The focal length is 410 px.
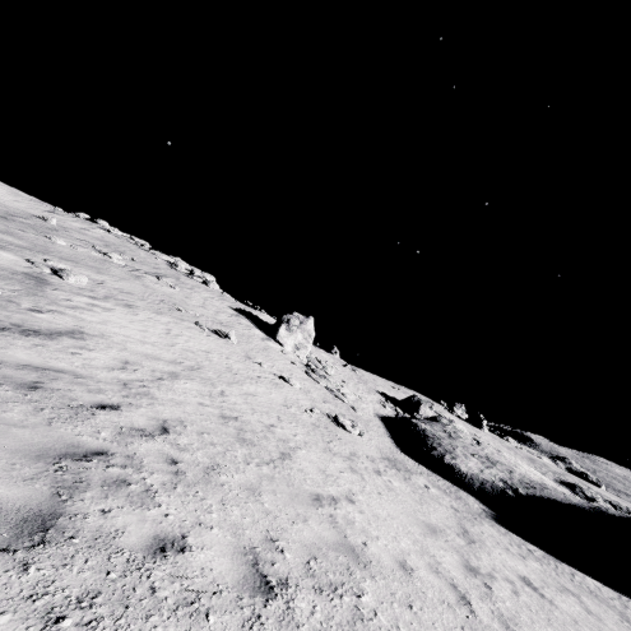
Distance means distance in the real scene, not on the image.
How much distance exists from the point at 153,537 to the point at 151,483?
1.23 metres

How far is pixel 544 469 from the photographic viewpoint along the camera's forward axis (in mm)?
47935

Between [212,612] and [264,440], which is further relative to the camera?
[264,440]

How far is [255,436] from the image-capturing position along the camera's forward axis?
1019 centimetres

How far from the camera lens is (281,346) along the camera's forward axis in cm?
2982

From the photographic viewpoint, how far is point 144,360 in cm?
1262

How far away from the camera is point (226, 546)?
455 cm

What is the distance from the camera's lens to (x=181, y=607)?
3.32 m

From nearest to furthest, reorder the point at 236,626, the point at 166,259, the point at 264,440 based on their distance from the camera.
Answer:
the point at 236,626 < the point at 264,440 < the point at 166,259

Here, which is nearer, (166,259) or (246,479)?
(246,479)

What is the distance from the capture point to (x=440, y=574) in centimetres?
679

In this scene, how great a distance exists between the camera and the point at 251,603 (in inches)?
147

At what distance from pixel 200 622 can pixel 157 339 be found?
13.6 meters

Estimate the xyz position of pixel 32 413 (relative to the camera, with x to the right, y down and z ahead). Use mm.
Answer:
(-3900, 1402, 5878)

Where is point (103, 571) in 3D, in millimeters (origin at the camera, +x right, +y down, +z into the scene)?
(-1755, 2154, 3376)

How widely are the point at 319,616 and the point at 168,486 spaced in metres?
2.59

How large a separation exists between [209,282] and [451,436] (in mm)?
24598

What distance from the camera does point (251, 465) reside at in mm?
7765

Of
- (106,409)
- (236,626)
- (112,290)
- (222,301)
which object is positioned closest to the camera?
(236,626)

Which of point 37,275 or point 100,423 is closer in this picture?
point 100,423

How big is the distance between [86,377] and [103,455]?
4048mm

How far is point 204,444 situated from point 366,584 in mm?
4046

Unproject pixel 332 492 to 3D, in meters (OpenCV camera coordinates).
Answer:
(0.37, 3.84, 8.46)
